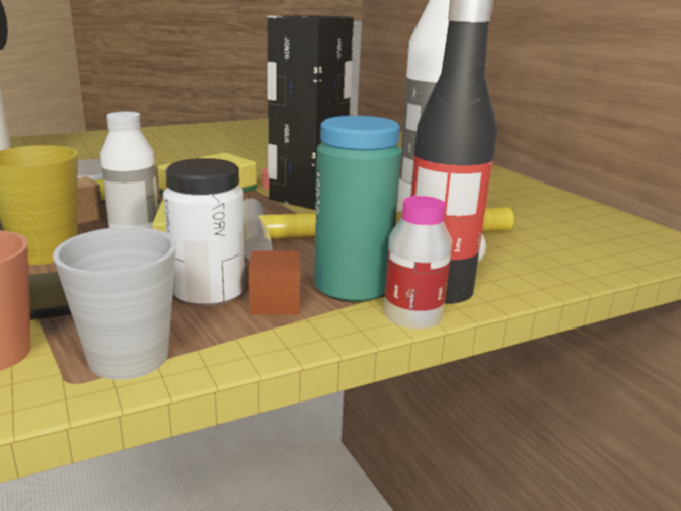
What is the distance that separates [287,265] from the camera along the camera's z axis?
0.467 m

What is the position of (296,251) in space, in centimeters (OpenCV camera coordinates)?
(-3.6, -0.3, 49.1)

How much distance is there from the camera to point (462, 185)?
461mm

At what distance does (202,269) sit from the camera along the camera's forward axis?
46.0 centimetres

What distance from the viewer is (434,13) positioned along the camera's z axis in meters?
0.611

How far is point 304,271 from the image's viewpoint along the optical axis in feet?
1.800

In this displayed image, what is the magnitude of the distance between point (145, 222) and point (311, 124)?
0.209m

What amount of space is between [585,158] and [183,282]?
1.889 ft

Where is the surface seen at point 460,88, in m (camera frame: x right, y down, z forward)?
(0.086, -0.120, 0.444)

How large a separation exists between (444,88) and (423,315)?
0.168 meters

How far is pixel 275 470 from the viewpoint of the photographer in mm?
1545

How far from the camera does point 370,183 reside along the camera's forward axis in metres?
0.451

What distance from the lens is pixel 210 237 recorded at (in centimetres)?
45.1

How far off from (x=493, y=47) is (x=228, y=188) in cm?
62.5

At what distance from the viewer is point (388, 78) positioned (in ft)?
3.881

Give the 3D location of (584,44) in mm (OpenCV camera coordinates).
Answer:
(305, -265, 785)
